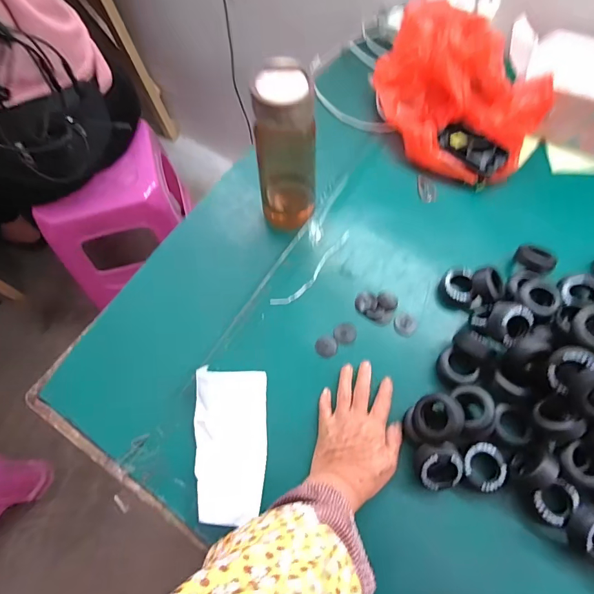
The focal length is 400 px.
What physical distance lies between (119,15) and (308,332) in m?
1.279

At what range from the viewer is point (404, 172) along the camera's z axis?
2.065ft

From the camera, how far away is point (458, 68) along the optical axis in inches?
23.91

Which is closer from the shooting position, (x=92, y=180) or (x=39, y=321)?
(x=92, y=180)

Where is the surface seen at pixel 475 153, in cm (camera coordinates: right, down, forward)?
(27.5, -22.1, 61.2)

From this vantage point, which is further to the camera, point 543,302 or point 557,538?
point 543,302

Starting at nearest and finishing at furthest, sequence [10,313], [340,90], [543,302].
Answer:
[543,302] < [340,90] < [10,313]

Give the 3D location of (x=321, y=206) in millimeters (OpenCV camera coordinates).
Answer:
(38, -138, 605)

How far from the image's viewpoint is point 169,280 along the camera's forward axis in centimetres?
53.6

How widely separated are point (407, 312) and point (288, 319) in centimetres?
15.8

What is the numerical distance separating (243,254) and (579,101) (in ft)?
1.780

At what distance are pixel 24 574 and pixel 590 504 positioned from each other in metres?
1.340

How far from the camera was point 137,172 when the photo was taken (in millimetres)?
953

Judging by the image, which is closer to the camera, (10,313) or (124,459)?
(124,459)

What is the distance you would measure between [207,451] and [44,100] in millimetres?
632

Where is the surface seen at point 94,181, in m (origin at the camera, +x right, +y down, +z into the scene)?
(-0.476, -0.273, 0.934)

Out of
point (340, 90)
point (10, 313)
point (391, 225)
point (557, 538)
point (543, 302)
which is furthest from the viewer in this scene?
point (10, 313)

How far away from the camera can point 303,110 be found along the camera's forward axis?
41.3 cm

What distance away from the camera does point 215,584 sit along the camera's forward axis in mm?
205

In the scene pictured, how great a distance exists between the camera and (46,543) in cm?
109.9

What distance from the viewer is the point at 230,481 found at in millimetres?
431

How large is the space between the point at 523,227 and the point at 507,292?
7.49 inches

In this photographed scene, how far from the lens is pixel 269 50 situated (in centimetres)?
100.2
